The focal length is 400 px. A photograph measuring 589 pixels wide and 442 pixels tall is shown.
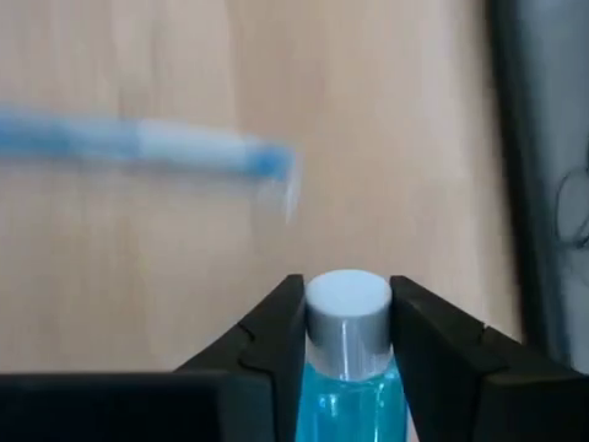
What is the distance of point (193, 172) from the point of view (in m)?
0.156

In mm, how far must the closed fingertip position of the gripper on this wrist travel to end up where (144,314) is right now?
79

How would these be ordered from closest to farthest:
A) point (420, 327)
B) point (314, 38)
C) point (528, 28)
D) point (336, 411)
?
point (420, 327) → point (336, 411) → point (314, 38) → point (528, 28)

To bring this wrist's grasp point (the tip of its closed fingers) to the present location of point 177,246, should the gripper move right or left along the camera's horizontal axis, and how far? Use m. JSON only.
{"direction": "left", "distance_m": 0.058}

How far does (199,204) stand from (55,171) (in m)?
0.049

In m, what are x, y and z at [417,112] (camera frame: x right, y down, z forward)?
(0.065, -0.057, 0.206)

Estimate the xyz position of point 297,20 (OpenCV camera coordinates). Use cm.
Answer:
(0.1, -9.2, 18.0)

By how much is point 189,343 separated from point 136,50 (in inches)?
4.42

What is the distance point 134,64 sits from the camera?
0.150 m

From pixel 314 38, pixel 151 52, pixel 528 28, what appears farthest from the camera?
pixel 528 28

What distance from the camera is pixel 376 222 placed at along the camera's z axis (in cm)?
18.9

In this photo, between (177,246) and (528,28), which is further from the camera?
(528,28)

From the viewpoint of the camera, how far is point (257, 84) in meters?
0.170

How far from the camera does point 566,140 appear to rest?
23.7 centimetres

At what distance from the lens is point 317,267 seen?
175mm

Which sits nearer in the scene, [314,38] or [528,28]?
[314,38]

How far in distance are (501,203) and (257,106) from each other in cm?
15.3

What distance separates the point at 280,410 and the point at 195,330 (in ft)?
0.314

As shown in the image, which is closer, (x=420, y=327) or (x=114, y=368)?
(x=420, y=327)

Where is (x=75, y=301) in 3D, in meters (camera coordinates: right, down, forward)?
(-0.075, 0.027, 0.136)

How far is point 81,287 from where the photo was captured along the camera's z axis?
0.137 meters

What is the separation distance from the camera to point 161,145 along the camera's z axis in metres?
0.152

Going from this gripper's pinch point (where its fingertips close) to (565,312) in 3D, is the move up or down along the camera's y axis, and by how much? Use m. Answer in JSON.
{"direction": "down", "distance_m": 0.034}

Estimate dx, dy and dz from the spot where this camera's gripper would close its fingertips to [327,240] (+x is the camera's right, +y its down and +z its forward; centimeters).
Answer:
(0.1, -1.0, 6.9)

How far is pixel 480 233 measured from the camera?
21.8 centimetres

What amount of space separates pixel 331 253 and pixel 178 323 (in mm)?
71

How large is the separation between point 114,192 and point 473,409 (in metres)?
0.131
